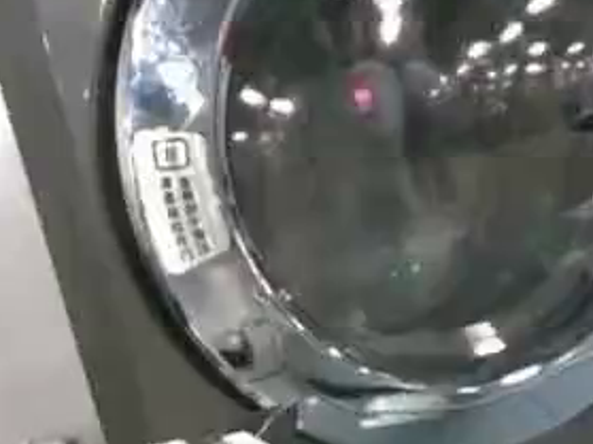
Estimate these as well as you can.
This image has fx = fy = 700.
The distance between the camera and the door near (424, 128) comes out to 63.1 centimetres.
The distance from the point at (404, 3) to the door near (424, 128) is 11.1 centimetres.
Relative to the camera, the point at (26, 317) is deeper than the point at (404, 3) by 73.8 centimetres.
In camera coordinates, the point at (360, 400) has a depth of 57.8 centimetres.
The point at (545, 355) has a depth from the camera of 61.2 centimetres.
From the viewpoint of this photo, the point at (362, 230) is 62.7 centimetres away.
